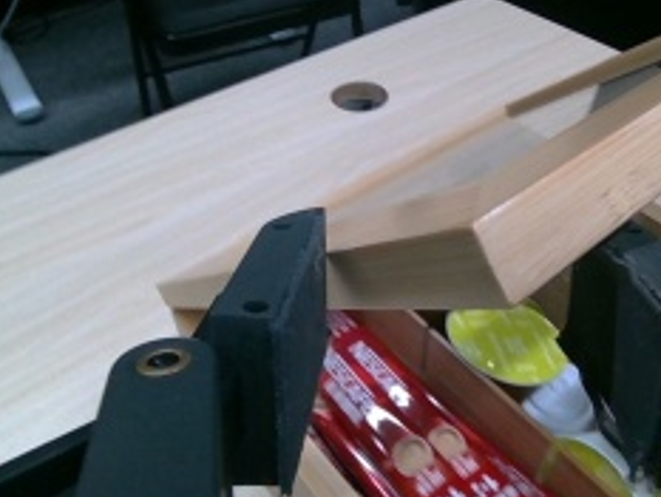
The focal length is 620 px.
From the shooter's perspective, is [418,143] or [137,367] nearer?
[137,367]

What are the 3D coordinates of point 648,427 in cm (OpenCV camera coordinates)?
(3.9, 2.2, 7.3)

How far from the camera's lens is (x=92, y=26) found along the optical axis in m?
2.076

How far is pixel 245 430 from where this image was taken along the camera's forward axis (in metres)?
0.077

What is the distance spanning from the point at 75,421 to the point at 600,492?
0.252 meters

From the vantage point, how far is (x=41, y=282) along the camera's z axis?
398 millimetres

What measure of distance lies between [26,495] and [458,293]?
0.180 ft

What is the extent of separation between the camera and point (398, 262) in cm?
9.2

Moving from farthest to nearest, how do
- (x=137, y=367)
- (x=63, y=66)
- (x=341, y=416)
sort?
(x=63, y=66) > (x=341, y=416) > (x=137, y=367)

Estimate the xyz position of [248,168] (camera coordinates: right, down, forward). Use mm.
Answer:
(-60, -60, 467)

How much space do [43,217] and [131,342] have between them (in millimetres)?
138

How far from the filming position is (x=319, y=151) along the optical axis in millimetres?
479

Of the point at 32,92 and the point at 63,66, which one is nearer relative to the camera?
the point at 32,92

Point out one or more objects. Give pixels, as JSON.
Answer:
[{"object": "lid", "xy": [651, 103]}]

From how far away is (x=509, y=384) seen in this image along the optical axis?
24.0cm

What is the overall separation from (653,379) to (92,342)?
13.39 inches

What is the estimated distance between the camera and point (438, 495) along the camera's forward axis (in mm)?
228

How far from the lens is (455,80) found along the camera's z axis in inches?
21.49
